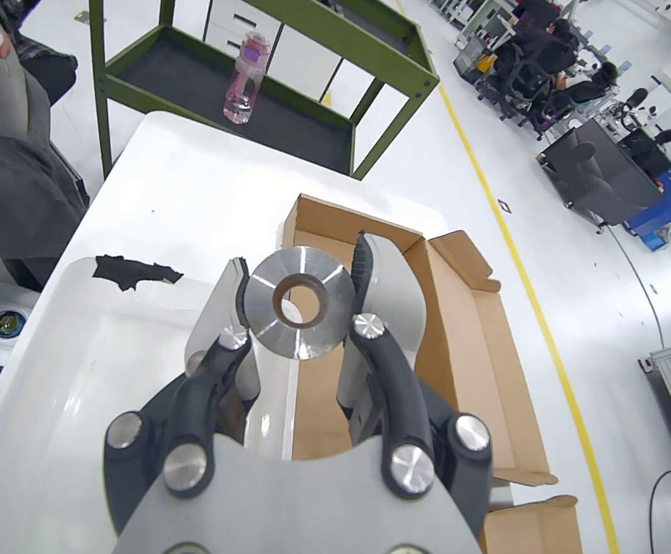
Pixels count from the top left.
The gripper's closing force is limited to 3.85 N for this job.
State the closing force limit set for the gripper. The gripper's closing force limit is 3.85 N.
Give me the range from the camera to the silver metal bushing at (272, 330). 0.11m
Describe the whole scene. A two-fingered gripper holds a shiny metal ring with a hole in its center, over a white surface and an open cardboard box. Behind it stands a green cart with a pinkish bottle on it. The surrounding workspace has a pale floor with a yellow line, and desks and chairs in the background.
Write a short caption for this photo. A robotic gripper holds a round metal ring above a white table and an open cardboard box.
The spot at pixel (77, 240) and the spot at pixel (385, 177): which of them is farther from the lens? the spot at pixel (385, 177)
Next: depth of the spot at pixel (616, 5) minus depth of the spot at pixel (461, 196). 2.16m
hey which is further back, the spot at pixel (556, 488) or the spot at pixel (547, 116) the spot at pixel (547, 116)
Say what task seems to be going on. Picking and placing a metal ring
